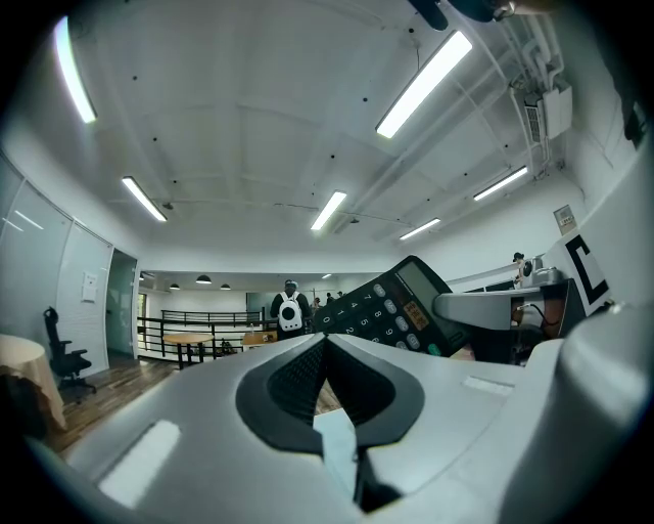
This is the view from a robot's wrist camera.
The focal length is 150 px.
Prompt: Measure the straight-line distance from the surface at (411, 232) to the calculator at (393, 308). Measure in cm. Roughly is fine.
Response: Roughly 446 cm.

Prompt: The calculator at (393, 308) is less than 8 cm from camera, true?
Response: no

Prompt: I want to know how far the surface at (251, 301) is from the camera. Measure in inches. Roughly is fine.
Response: 247 in or so.

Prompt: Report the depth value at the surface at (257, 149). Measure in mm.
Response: Roughly 2078 mm from the viewpoint.

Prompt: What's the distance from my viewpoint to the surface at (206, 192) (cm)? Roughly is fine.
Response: It's 266 cm away.

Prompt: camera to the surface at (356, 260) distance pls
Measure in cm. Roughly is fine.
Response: About 490 cm.

